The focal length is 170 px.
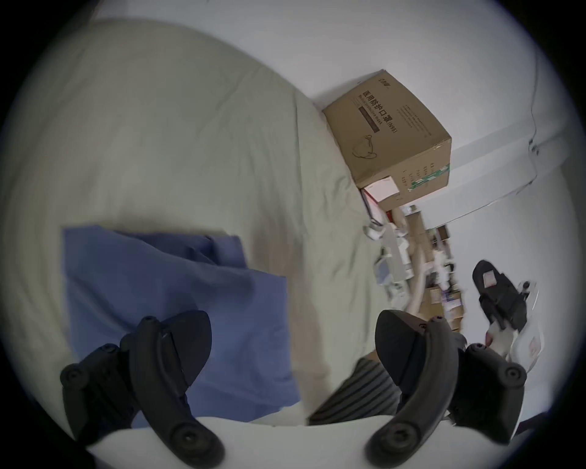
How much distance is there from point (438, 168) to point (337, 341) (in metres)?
0.89

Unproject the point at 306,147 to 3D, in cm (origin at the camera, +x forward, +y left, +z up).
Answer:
(46.4, -4.0, 25.8)

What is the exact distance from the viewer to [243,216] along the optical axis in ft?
0.74

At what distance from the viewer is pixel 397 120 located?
0.59 m

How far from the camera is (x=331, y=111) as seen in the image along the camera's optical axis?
856 millimetres

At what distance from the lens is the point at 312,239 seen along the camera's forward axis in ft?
1.07

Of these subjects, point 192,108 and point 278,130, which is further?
point 278,130

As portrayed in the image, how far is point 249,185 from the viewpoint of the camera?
0.825ft

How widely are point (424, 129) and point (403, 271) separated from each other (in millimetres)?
634

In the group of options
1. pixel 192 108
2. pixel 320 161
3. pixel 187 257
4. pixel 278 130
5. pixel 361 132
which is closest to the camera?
pixel 187 257

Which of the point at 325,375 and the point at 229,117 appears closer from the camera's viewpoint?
the point at 325,375

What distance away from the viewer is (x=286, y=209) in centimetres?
29.6

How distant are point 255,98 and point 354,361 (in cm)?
68.3

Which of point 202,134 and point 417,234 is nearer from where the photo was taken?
point 202,134

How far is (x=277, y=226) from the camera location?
10.55 inches

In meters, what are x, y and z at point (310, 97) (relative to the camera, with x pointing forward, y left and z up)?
(0.813, -0.100, 0.810)

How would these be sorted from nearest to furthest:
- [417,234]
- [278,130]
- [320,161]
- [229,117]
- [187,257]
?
[187,257] < [229,117] < [278,130] < [320,161] < [417,234]

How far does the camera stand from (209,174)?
20.4 cm

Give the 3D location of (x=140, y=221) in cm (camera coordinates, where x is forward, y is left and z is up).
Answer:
(12.7, 15.0, 1.4)

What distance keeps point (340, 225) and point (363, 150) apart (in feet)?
1.66

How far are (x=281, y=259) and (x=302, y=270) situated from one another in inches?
1.88

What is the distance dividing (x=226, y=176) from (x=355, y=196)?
0.54m

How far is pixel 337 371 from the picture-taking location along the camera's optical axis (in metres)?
0.25
